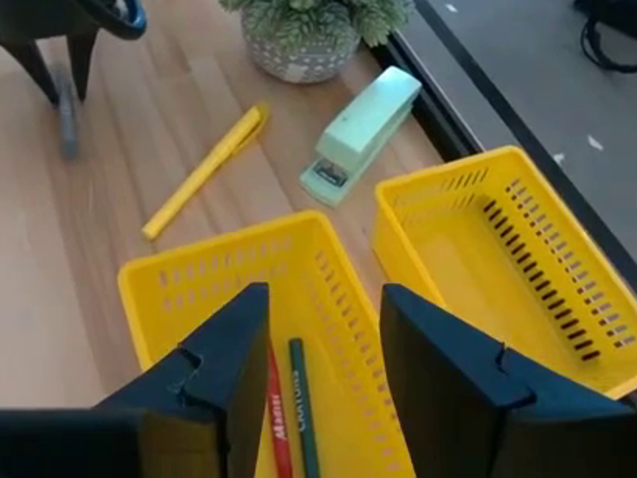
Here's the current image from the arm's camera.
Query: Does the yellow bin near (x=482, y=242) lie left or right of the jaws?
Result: right
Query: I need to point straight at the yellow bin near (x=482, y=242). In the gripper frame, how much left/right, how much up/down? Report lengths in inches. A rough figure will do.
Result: right: 5, then down: 3
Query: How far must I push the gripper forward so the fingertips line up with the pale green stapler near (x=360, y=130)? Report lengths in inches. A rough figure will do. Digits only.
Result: 9
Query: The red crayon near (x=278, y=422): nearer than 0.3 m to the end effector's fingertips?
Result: Yes
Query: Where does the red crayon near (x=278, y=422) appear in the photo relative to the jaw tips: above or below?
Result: Below
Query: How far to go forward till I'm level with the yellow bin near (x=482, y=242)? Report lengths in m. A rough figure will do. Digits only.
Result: 0.23
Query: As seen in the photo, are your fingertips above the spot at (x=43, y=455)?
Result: Yes
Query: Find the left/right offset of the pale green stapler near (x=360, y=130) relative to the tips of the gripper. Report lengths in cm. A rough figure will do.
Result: right: 4
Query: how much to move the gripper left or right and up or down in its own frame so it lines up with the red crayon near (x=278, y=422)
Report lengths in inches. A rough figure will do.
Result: left: 1, then down: 5
